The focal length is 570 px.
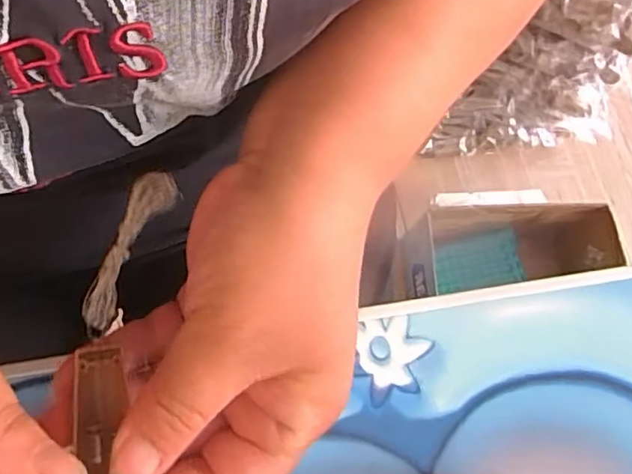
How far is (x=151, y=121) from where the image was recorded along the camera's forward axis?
207 millimetres

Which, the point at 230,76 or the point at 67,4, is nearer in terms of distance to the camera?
the point at 67,4

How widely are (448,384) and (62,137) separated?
0.185 metres

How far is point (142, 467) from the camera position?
0.584 feet

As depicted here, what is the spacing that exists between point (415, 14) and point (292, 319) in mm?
112

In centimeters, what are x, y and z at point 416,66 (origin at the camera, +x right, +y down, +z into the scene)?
(3.4, -6.0, 20.0)

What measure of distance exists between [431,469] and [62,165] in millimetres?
186

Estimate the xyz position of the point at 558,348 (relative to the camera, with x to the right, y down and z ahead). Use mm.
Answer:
(102, 46, 271)

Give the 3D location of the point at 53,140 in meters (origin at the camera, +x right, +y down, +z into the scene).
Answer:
(-0.093, -0.034, 0.191)

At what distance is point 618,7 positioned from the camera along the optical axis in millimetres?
627

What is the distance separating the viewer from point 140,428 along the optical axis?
0.575 feet

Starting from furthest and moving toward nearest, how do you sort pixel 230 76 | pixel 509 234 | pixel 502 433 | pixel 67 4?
pixel 509 234
pixel 502 433
pixel 230 76
pixel 67 4

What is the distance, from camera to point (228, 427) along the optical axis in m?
0.198

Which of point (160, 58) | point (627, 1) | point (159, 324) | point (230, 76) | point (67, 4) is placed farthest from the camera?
point (627, 1)

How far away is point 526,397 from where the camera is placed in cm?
26.4

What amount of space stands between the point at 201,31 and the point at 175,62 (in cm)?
1.4

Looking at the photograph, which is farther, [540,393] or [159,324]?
[540,393]

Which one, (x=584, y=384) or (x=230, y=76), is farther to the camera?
(x=584, y=384)

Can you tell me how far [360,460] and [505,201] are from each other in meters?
0.538

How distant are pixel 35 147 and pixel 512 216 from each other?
2.248ft

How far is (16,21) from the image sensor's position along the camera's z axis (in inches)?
5.47

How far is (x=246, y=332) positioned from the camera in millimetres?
170

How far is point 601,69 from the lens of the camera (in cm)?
70.2
